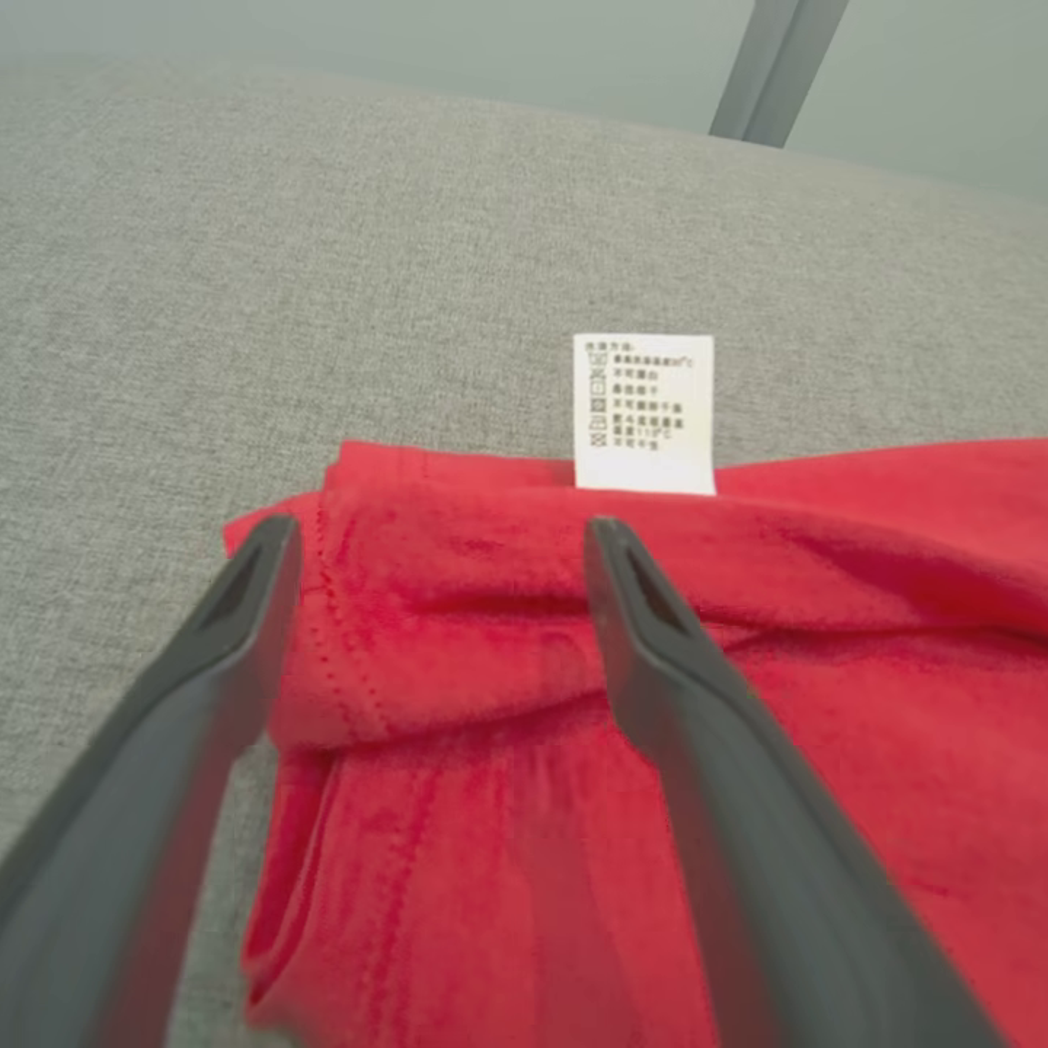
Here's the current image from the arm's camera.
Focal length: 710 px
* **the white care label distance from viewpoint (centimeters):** 13
